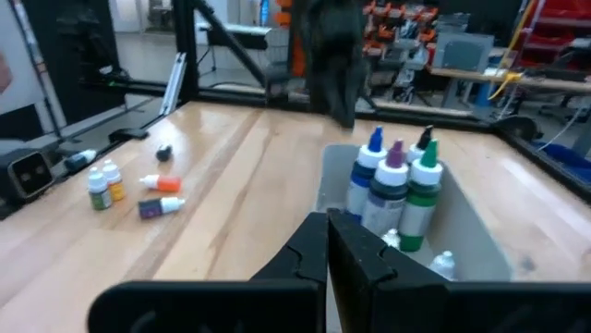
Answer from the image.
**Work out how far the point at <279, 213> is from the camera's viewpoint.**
Seen from the camera, the point at <279, 213> lies at a depth of 36.1 cm.

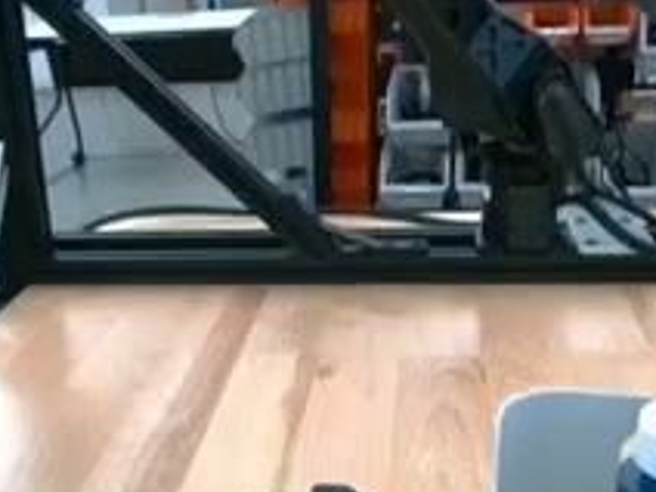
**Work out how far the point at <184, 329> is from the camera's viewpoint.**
Seen from the camera, the point at <184, 329> lies at a depth of 63.5 cm.

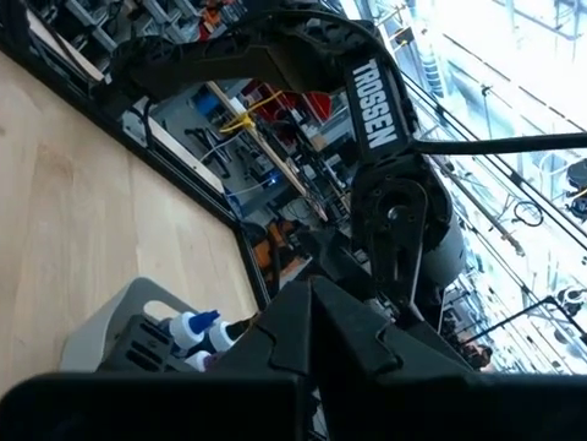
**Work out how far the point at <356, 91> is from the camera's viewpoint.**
Seen from the camera, the point at <356, 91> lies at a depth of 30.0 cm.

